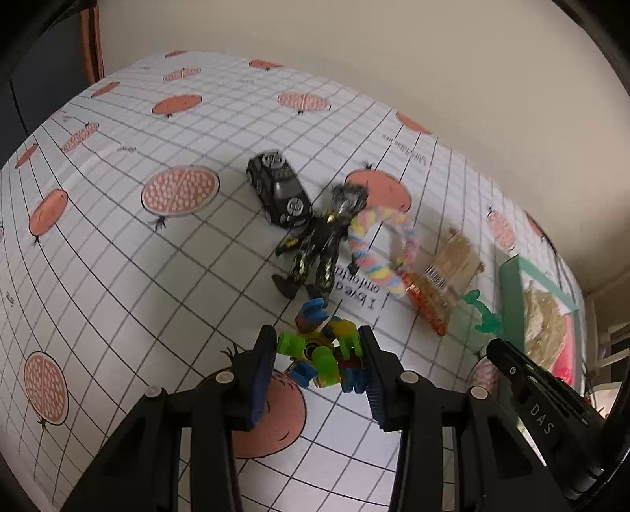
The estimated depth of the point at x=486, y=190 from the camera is 0.290 m.
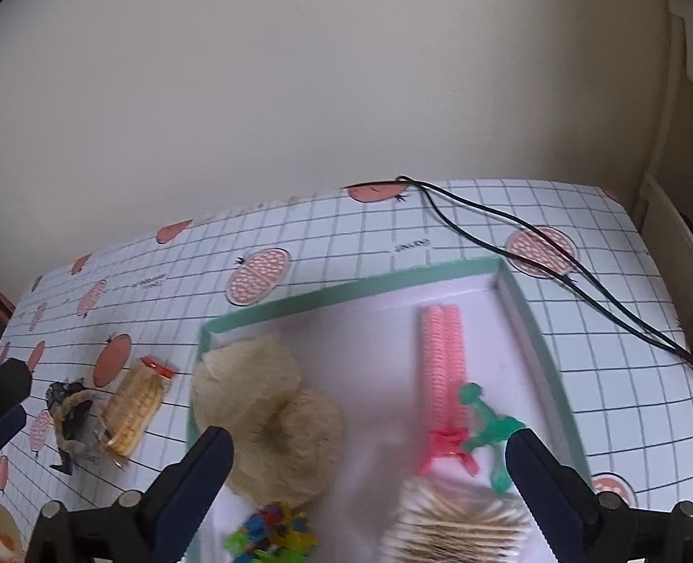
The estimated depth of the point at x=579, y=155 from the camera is 0.312 m.
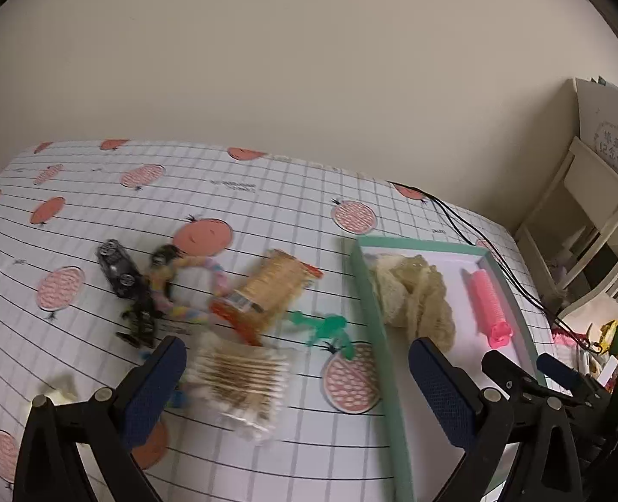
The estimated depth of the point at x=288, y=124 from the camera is 0.421 m.
